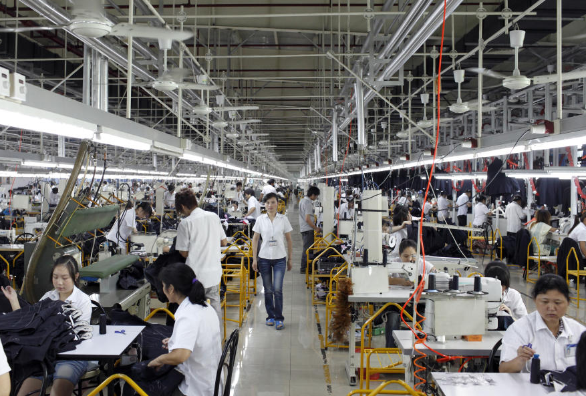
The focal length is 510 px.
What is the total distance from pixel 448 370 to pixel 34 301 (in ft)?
12.8

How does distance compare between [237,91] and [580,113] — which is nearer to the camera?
[580,113]

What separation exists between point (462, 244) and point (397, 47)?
706 centimetres

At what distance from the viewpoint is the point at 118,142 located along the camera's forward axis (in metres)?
4.32

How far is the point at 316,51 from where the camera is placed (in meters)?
10.4

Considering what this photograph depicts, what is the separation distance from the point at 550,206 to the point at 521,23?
9282mm

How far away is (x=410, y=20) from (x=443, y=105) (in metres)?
9.59

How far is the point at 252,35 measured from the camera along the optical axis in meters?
8.68

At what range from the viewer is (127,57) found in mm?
6129

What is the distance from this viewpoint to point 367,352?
16.1 ft

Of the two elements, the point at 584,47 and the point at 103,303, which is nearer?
the point at 103,303

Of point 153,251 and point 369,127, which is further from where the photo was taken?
point 369,127

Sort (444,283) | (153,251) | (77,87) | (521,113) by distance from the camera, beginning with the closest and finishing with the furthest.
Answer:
(444,283) → (153,251) → (77,87) → (521,113)

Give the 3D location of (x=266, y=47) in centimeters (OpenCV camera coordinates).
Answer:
(-55, -307, 1039)

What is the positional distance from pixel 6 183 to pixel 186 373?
94.0ft

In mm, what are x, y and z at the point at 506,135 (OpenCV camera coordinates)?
(2142, -630, 5143)

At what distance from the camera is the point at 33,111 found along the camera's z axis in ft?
8.86

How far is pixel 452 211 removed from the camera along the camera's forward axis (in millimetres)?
17366

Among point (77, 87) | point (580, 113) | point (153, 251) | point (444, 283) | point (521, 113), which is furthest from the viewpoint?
point (521, 113)

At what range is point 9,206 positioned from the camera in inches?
633

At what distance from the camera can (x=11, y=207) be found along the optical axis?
557 inches

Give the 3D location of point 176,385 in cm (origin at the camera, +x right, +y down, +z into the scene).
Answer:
(-71, 115, 313)

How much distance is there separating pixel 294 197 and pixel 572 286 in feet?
140
